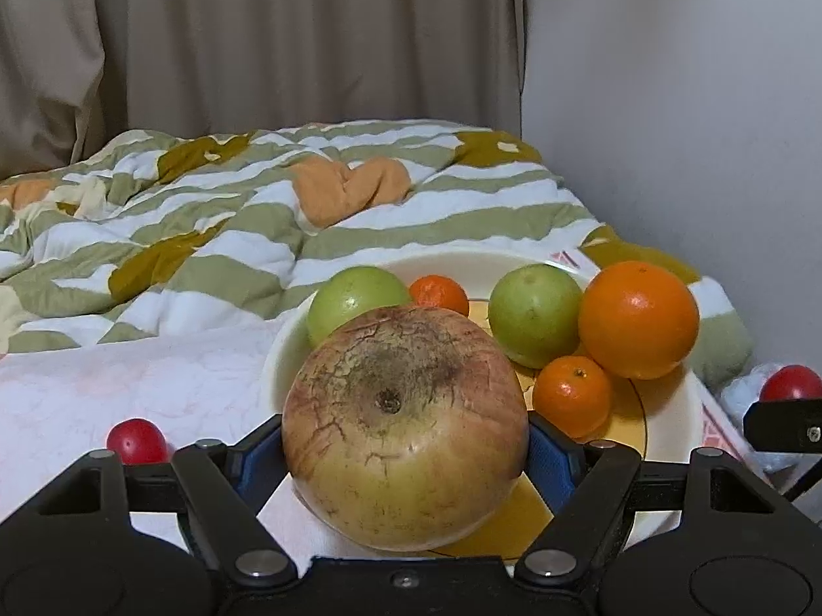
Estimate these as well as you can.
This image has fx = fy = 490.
Tell me the distance between the red fruit at (136, 441) and the plate at (665, 417). Answer in centimetres. Format: JSON
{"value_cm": 24.5}
need width of the russet apple at (404, 428)
Answer in centimetres. Format: JSON
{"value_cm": 6.4}
Let me know the depth of the russet apple at (404, 428). Answer in centimetres. Format: JSON
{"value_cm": 11.3}
distance from camera to the red fruit at (136, 441), in centimetres? Format: JSON
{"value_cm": 19.2}
